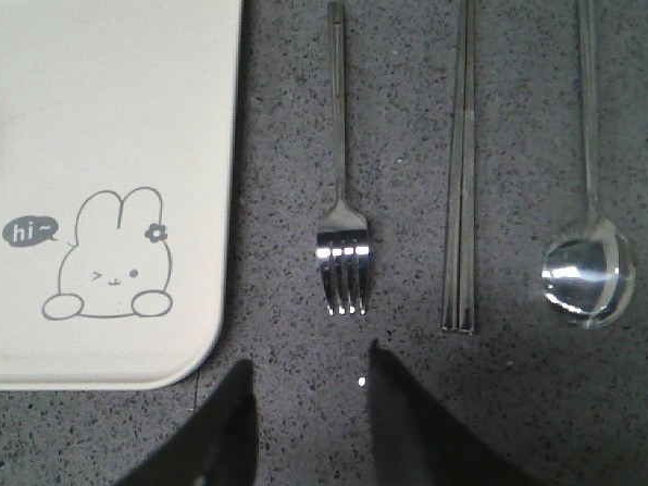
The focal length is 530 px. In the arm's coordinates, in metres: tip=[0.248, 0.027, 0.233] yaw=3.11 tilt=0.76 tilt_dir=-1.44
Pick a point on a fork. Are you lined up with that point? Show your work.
Fork: at (341, 234)
Where the gripper would land, going straight down: (360, 432)
Error right in the image ≈ -0.004 m
Error up in the image ≈ 0.090 m
Image right, in the arm's axes = (cos(yaw), sin(yaw)) = (cos(3.11), sin(3.11)) = (-1.000, 0.032)
Image up, in the arm's axes = (-sin(yaw), cos(yaw)) = (-0.032, -1.000)
Move = error right * image right + error up * image up = -0.004 * (-1.000, 0.032) + 0.090 * (-0.032, -1.000) = (0.001, -0.090) m
Target = tip + move = (0.248, 0.027) + (0.001, -0.090) = (0.249, -0.063) m
Length of the move = sqrt(0.001^2 + (-0.090)^2) = 0.090 m
Lined up (within 0.02 m)? 0.090 >= 0.02, so no
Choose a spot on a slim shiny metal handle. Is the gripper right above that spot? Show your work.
Slim shiny metal handle: at (336, 67)
Where the gripper would land, going straight down: (360, 432)
Error right in the image ≈ -0.003 m
Error up in the image ≈ 0.190 m
Image right, in the arm's axes = (cos(yaw), sin(yaw)) = (cos(3.11), sin(3.11)) = (-1.000, 0.032)
Image up, in the arm's axes = (-sin(yaw), cos(yaw)) = (-0.032, -1.000)
Move = error right * image right + error up * image up = -0.003 * (-1.000, 0.032) + 0.190 * (-0.032, -1.000) = (-0.003, -0.190) m
Target = tip + move = (0.248, 0.027) + (-0.003, -0.190) = (0.245, -0.163) m
Length of the move = sqrt((-0.003)^2 + (-0.190)^2) = 0.190 m
Lined up (within 0.02 m)? 0.190 >= 0.02, so no
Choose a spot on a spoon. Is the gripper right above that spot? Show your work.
Spoon: at (587, 274)
Where the gripper would land, going straight down: (360, 432)
Error right in the image ≈ 0.102 m
Error up in the image ≈ 0.063 m
Image right, in the arm's axes = (cos(yaw), sin(yaw)) = (cos(3.11), sin(3.11)) = (-1.000, 0.032)
Image up, in the arm's axes = (-sin(yaw), cos(yaw)) = (-0.032, -1.000)
Move = error right * image right + error up * image up = 0.102 * (-1.000, 0.032) + 0.063 * (-0.032, -1.000) = (-0.104, -0.060) m
Target = tip + move = (0.248, 0.027) + (-0.104, -0.060) = (0.144, -0.033) m
Length of the move = sqrt((-0.104)^2 + (-0.060)^2) = 0.120 m
Lined up (within 0.02 m)? 0.120 >= 0.02, so no
